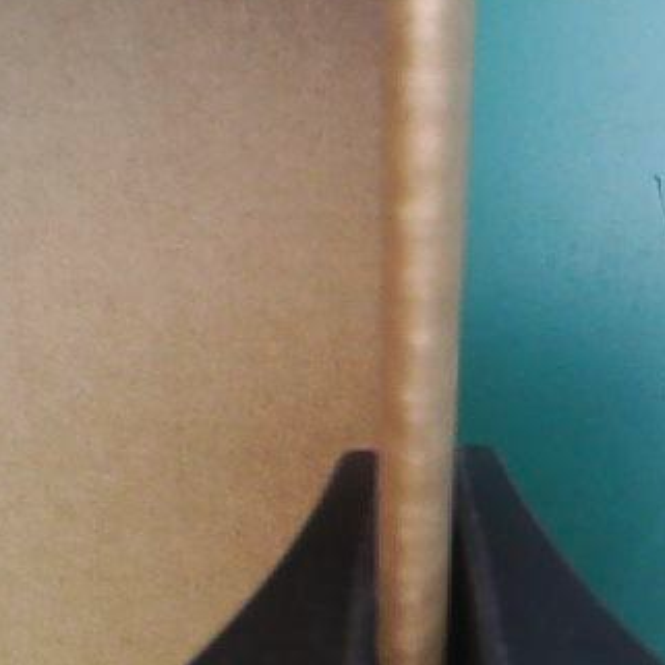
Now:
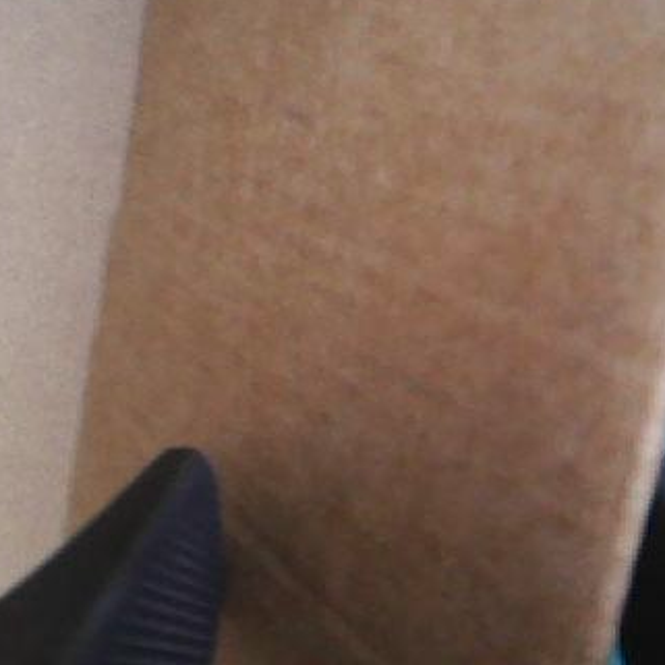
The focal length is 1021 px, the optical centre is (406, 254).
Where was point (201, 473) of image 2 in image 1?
on the gripper
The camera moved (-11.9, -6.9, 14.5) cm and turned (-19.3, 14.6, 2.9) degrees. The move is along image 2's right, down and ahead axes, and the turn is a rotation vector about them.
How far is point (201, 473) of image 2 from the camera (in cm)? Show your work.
In image 1: it moves with the camera, so can't triangulate
Depth by eye ≈ 11.2 cm
